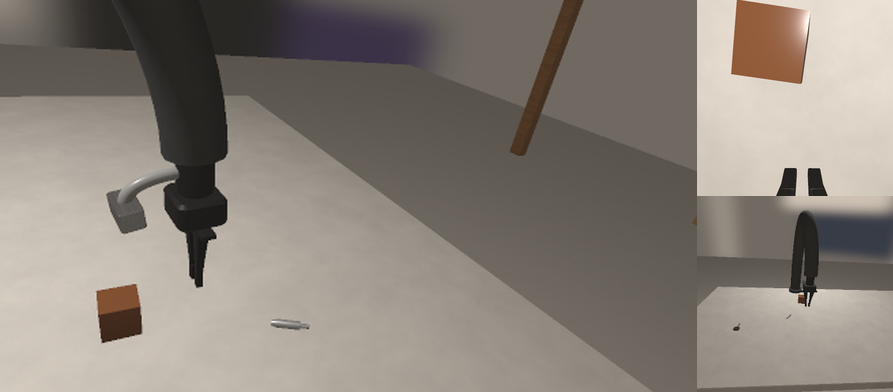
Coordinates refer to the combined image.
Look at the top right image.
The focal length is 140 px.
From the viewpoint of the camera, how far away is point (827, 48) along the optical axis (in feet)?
0.38

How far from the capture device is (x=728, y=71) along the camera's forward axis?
12.3 cm

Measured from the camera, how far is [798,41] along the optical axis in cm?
7.8

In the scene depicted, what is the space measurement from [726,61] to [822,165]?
0.12 metres

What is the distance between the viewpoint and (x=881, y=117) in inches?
4.65

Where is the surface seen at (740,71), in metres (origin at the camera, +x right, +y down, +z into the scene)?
(-0.030, -0.015, 0.082)

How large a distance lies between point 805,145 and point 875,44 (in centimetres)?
10.4

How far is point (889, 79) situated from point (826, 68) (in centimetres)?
5.4

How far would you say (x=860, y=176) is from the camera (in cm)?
12.6

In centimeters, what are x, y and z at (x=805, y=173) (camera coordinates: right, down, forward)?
(1.0, 6.9, 12.9)

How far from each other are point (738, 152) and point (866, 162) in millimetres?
116

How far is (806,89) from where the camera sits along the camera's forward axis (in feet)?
0.39

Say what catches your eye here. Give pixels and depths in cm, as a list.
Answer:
- block (770,41): 7.9 cm

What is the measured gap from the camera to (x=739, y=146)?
5.13 inches

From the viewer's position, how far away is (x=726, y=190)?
13.7 centimetres
